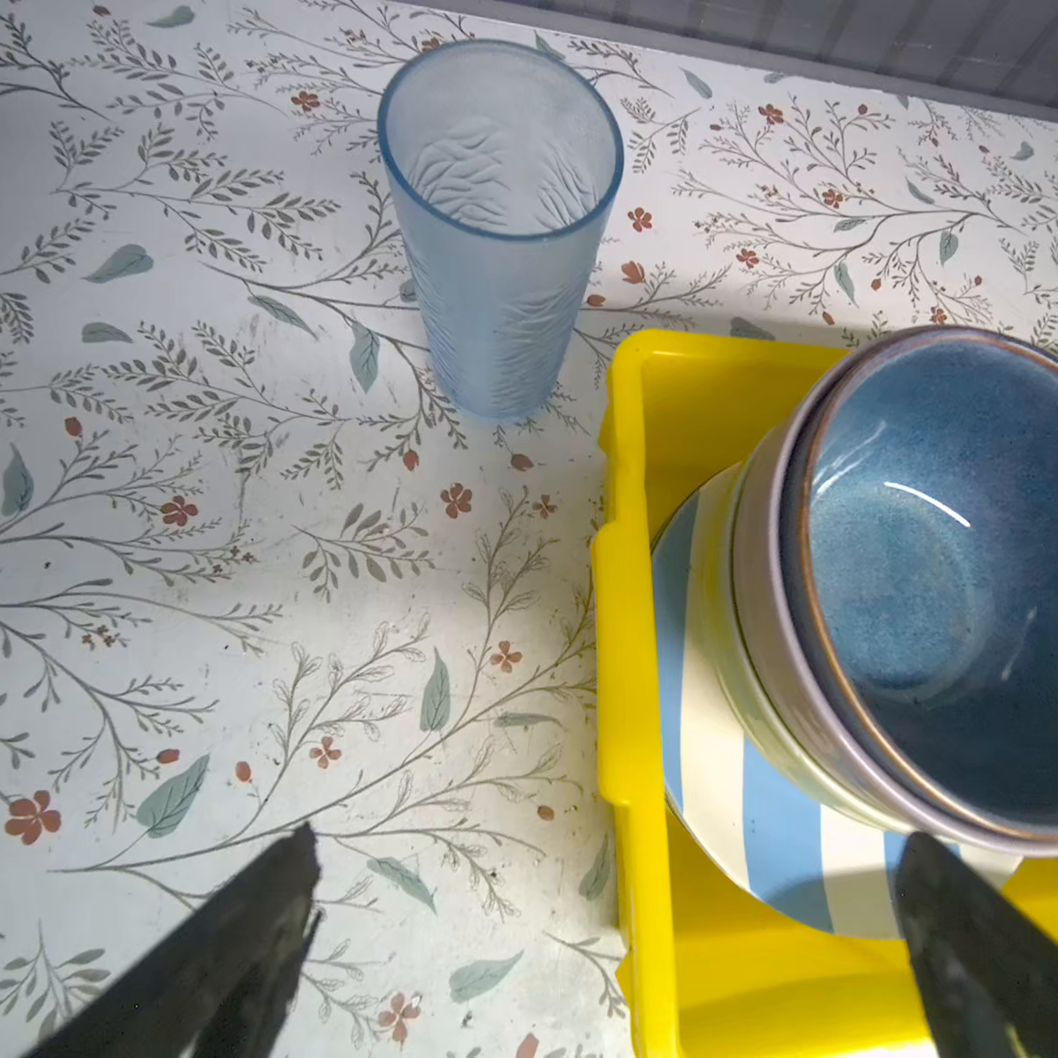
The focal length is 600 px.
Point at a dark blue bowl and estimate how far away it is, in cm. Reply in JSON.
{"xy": [995, 563], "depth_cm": 23.2}
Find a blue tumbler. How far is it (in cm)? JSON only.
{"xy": [502, 137], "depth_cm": 24.3}
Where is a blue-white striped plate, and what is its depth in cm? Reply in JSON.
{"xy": [813, 861], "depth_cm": 24.2}
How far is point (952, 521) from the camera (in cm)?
23.8
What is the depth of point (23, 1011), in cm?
22.1
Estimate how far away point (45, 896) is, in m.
0.23
